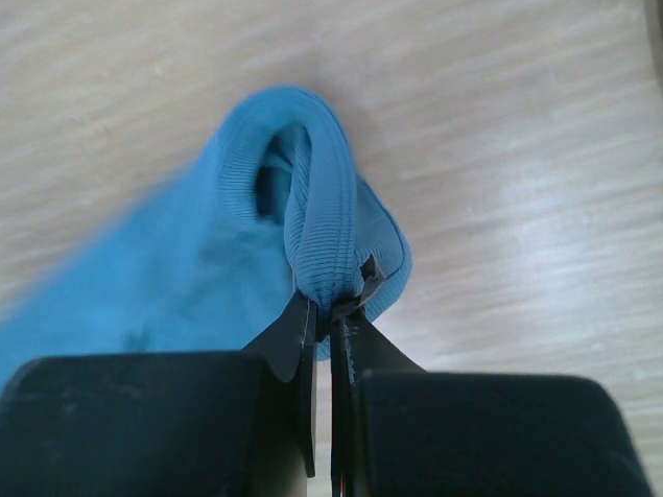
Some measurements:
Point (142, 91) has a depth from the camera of 26 centimeters.
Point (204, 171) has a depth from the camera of 23 centimeters.
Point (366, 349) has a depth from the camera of 9 centimeters.
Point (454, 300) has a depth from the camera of 24 centimeters.
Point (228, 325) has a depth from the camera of 26 centimeters.
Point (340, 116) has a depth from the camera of 24 centimeters.
